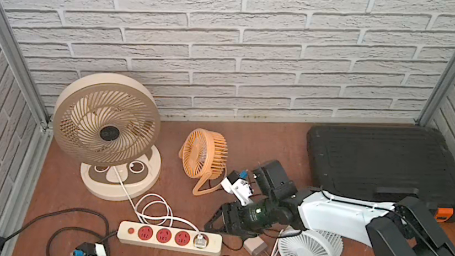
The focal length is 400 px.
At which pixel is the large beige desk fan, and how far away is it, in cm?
(109, 123), 87.3 cm
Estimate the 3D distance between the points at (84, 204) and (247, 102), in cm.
55.7
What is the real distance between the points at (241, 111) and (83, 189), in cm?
52.4
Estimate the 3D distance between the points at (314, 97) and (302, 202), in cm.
57.0
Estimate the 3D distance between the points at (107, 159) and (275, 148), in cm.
48.3
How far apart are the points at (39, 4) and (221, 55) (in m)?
0.472
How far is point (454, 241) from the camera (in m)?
0.980
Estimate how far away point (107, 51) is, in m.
1.083
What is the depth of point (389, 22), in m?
1.015
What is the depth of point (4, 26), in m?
0.996
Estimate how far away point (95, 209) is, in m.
1.028
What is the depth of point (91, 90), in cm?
82.4
